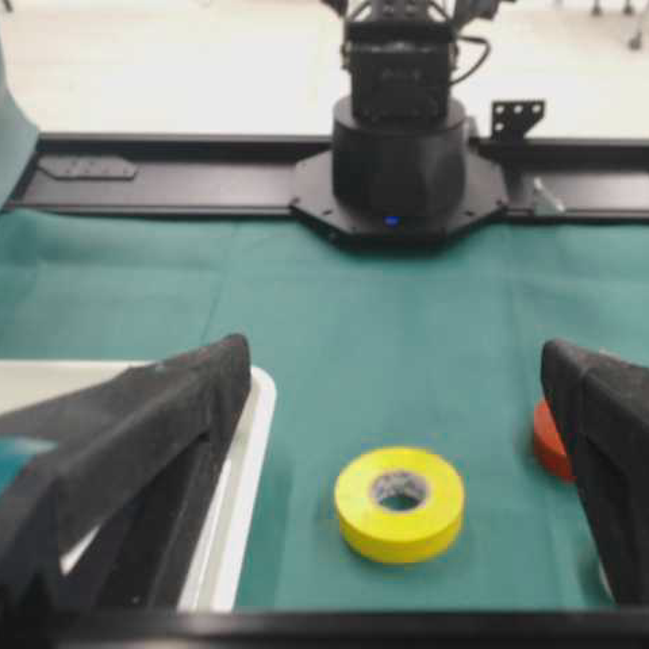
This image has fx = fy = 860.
What is the depth value of the yellow roll? (Unit: inches)
Answer: approximately 18.7 in
Do you know how wide the yellow roll is? (Unit: inches)
Answer: approximately 2.9 in
